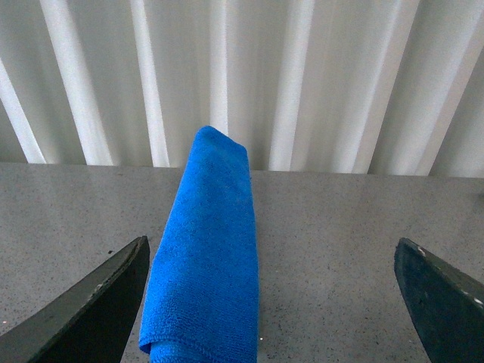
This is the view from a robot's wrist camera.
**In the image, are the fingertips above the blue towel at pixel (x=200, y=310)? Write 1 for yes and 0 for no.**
1

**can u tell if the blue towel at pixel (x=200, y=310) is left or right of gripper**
left

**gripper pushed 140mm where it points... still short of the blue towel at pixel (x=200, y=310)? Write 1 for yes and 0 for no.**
0

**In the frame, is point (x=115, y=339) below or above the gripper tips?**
below

